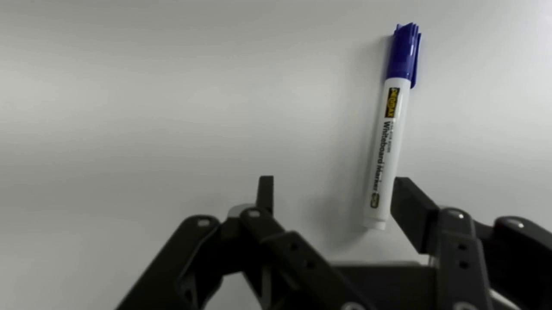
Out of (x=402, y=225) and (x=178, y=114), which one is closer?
(x=402, y=225)

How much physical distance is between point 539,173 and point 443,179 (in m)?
0.066

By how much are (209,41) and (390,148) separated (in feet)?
0.437

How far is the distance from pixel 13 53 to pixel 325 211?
0.218 metres

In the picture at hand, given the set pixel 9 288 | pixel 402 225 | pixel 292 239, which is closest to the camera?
pixel 292 239

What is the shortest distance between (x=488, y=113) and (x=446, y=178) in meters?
0.053

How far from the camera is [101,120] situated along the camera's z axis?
0.197 m

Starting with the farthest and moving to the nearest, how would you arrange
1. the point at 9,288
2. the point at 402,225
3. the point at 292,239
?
the point at 9,288
the point at 402,225
the point at 292,239

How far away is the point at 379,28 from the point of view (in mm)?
210

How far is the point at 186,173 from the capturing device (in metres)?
0.198

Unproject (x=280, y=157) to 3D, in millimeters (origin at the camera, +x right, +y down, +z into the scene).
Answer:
(2, 1, 202)

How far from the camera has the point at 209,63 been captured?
0.203m

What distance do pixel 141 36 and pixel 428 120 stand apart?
0.193 metres

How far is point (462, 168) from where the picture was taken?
8.17 inches

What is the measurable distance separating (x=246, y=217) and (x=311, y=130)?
9.9 centimetres

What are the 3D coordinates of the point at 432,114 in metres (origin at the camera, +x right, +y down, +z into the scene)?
(0.102, -0.028, 0.209)

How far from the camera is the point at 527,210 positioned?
0.208 m

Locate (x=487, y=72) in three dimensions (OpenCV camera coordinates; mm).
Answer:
(141, -57, 212)

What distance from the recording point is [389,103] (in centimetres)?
19.7

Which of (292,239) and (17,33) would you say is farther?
(17,33)

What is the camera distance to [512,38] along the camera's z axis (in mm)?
215

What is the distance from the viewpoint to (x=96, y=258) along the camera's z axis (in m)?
0.192

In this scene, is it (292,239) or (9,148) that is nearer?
(292,239)
